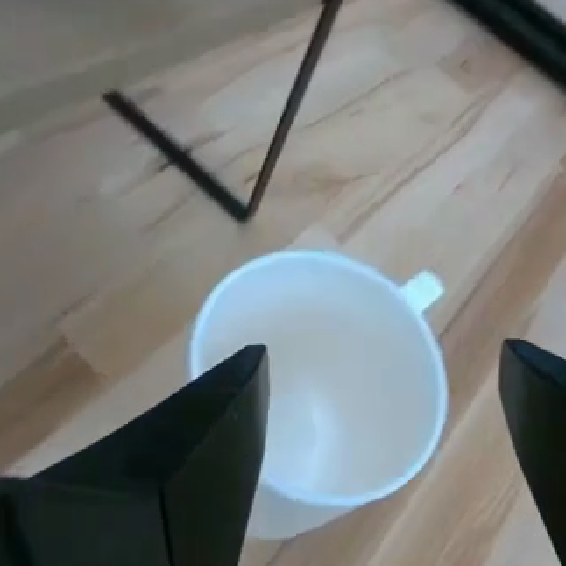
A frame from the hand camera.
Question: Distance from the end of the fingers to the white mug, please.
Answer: 10.2 centimeters

